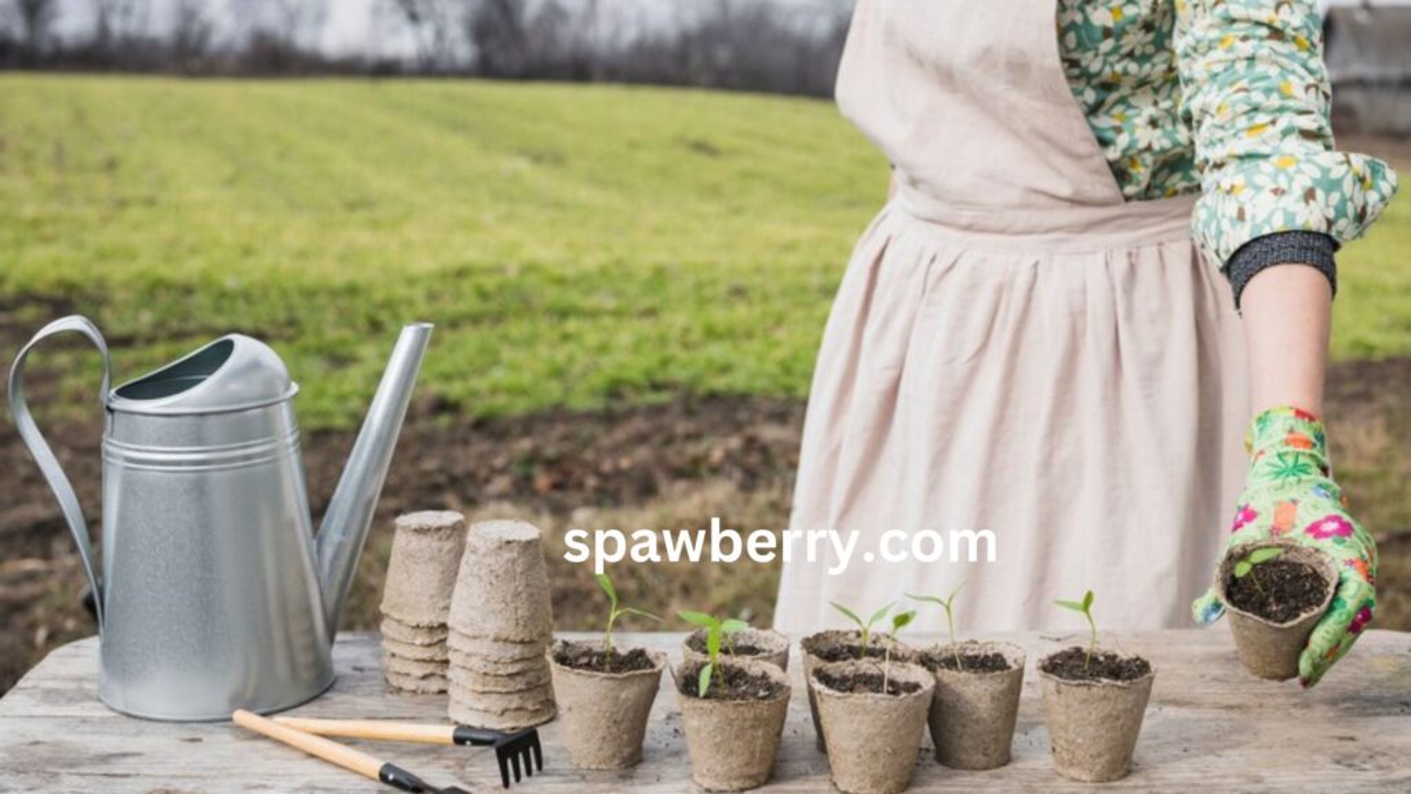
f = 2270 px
Subtracting the depth of the gray cuff seen at 1283,254 from that of the spot at pixel 972,225 gives 39 centimeters.
Measured from the camera, the metal watering can is 156 centimeters away.
The camera is separated from the peat pot with soil seen at 605,694 by 148 centimeters.
Between the spot at pixel 1080,145 and the floral gardening glove, the greater distance from the camera belongs to the spot at pixel 1080,145.
Relative to the camera, the watering can lid sits at a depth of 155 centimeters.
Comparing how far the spot at pixel 846,601 and the spot at pixel 1290,386 are from the camera, the nearer is the spot at pixel 1290,386.
